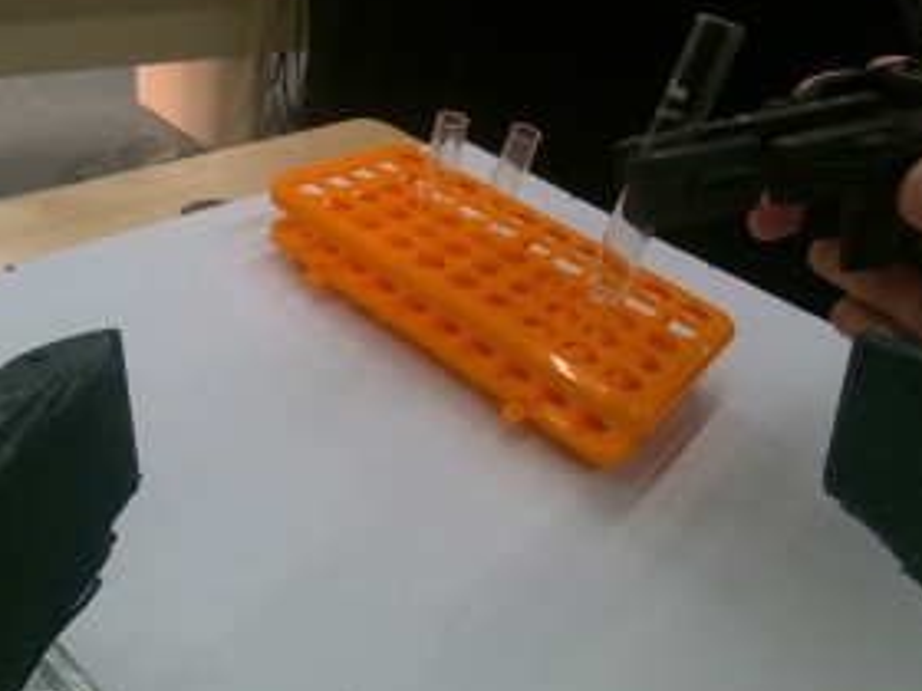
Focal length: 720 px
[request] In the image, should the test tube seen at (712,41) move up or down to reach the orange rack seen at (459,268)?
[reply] Down
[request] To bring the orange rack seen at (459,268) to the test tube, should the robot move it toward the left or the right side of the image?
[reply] Right
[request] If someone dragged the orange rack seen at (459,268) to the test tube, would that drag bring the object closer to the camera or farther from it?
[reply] Closer
